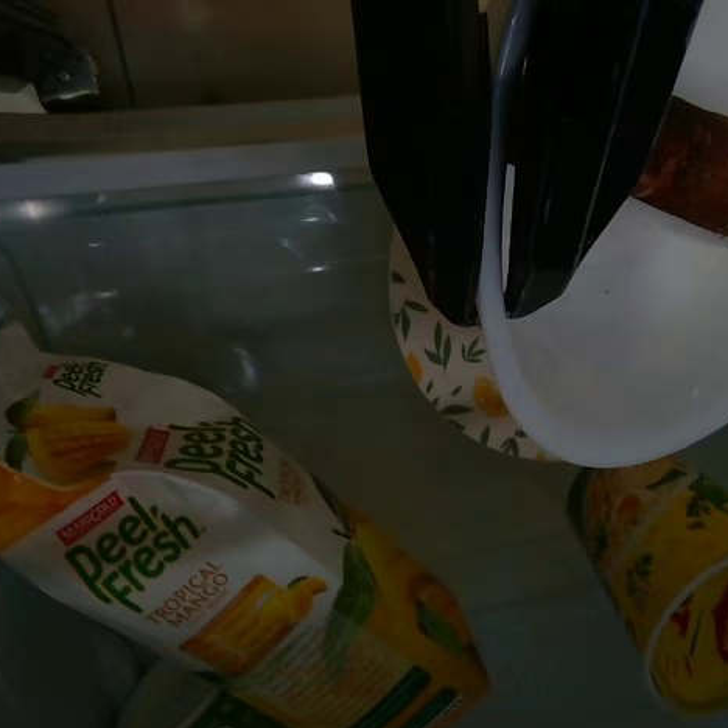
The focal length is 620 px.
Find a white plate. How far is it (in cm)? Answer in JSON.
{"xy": [677, 325], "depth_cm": 14.9}
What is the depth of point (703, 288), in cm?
15.1
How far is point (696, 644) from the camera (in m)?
0.187
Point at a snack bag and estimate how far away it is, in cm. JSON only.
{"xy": [114, 481], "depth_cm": 13.8}
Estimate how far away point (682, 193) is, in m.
0.113
